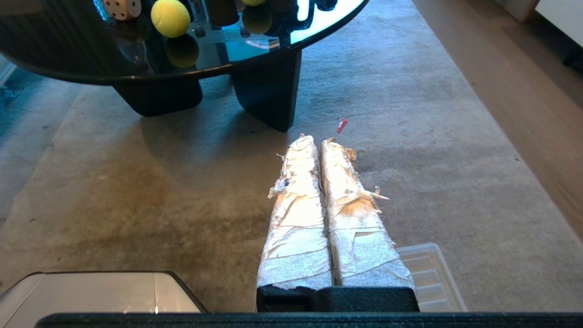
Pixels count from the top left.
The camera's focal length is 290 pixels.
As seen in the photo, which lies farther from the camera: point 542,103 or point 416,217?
I think point 542,103.
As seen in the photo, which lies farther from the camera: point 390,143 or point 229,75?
I think point 229,75.
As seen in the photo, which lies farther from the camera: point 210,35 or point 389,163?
I think point 389,163.
